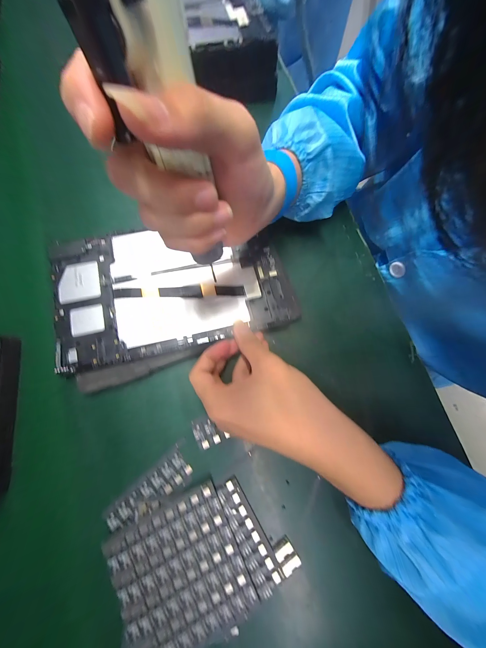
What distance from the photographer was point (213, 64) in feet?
0.892

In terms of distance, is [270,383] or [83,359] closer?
[270,383]

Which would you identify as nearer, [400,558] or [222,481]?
[400,558]

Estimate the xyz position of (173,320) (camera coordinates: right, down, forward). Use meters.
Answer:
(-0.077, -0.004, 0.231)

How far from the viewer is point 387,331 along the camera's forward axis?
0.265 metres

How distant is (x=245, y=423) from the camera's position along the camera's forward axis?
0.161m

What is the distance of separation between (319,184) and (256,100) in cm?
24.0

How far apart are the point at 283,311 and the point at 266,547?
229 millimetres

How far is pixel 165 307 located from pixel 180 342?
0.044 m

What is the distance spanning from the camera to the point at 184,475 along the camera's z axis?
0.209 m

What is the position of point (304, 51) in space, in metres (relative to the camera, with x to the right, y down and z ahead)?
(0.155, -0.689, 0.532)

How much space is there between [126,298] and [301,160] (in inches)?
8.71

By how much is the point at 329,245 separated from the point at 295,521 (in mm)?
319

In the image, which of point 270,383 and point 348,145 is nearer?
point 270,383

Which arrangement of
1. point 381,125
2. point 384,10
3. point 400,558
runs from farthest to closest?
point 381,125
point 384,10
point 400,558

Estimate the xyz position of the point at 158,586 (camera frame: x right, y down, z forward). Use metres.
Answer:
(-0.073, 0.228, 0.183)

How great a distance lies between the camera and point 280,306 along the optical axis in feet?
0.784

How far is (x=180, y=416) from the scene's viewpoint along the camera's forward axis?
0.221m

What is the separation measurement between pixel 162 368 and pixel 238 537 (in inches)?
6.91

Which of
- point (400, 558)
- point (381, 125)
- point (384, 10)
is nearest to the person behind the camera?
point (400, 558)

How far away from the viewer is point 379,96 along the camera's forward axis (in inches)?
8.49

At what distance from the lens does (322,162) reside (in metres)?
0.202

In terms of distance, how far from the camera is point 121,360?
0.215 meters
